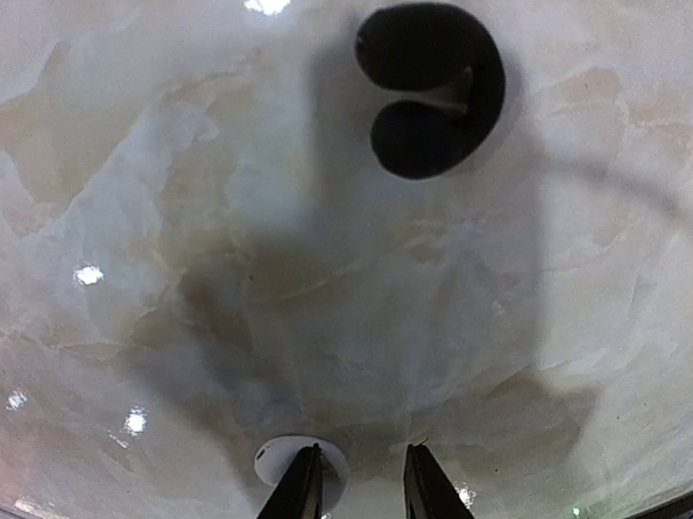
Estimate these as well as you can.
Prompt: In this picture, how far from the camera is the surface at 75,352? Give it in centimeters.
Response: It's about 8.5 centimeters away.

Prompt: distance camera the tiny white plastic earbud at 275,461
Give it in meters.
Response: The depth is 0.102 meters.

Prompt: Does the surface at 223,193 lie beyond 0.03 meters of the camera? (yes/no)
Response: Yes

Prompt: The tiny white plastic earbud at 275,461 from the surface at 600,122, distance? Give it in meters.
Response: Looks like 0.115 meters.

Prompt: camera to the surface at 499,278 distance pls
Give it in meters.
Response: I'd say 0.076 meters.

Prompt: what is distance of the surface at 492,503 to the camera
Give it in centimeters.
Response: That's 11.9 centimeters.

